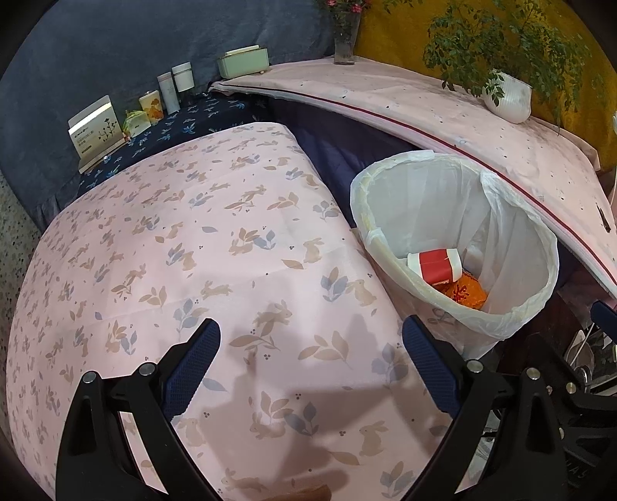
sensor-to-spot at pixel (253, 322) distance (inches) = 7
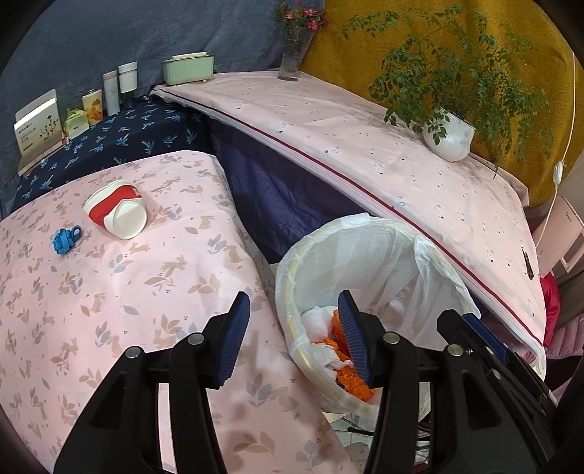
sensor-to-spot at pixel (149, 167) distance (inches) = 13
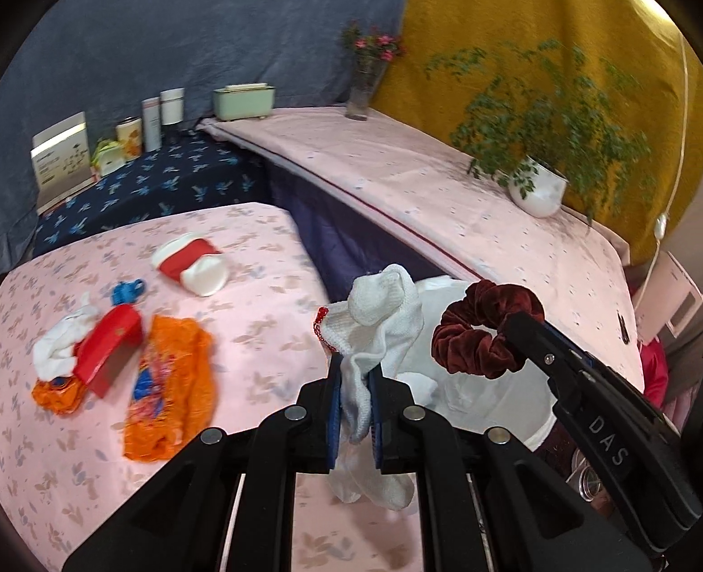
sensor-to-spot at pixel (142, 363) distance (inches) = 8
